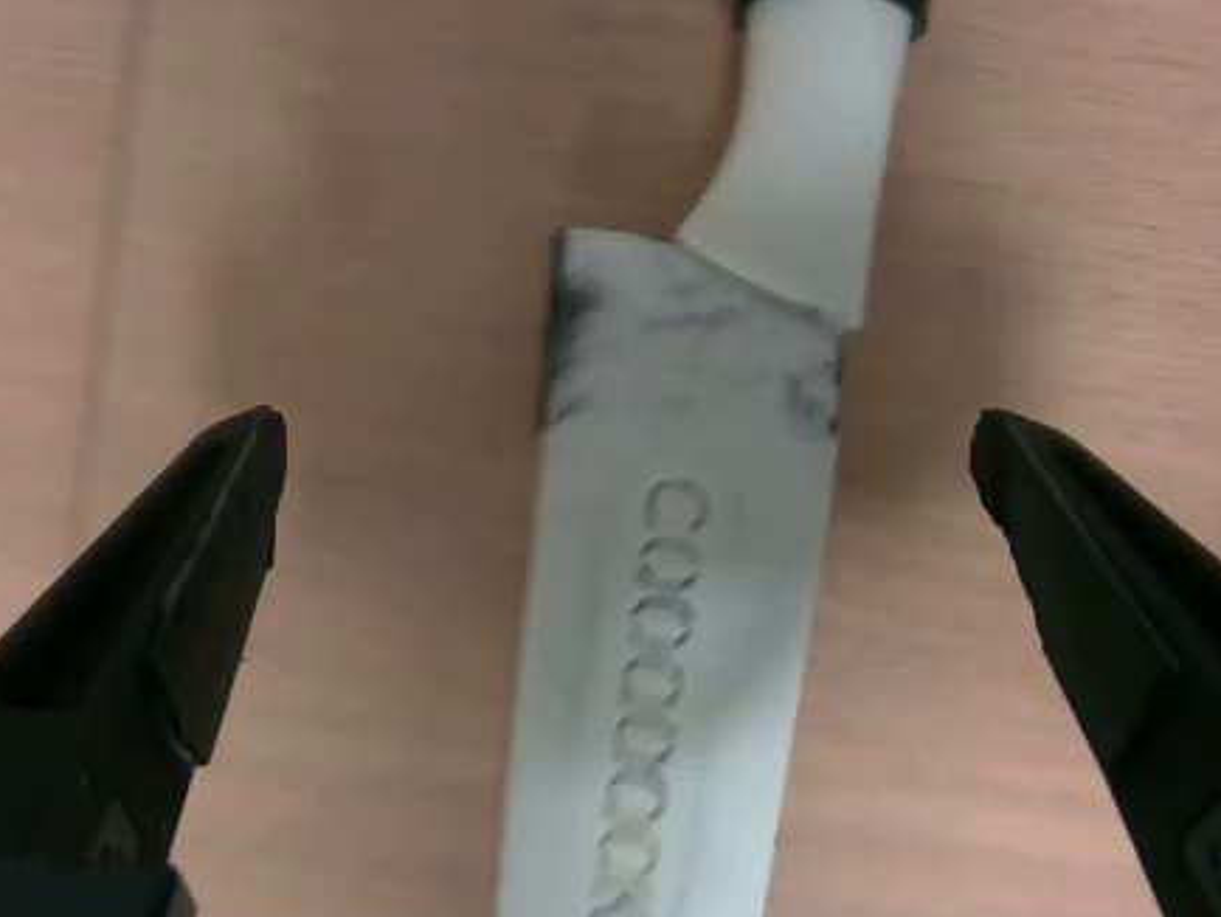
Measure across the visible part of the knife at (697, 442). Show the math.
Physical size ≈ 4.6 cm
Edge pixels: (544, 415), (834, 468)
Size in pixels = √((834 - 544)² + (468 - 415)²) = 295 px
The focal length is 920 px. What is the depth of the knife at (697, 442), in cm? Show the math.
Depth = focal length · physical size / size in pixels = 920 · 4.6 / 295 = 14.3 cm
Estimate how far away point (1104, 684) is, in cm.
9.6
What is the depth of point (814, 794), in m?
0.159
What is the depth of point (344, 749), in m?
0.156
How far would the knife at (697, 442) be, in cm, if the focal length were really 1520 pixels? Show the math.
Depth = focal length · physical size / size in pixels = 1520 · 4.6 / 295 = 23.7 cm
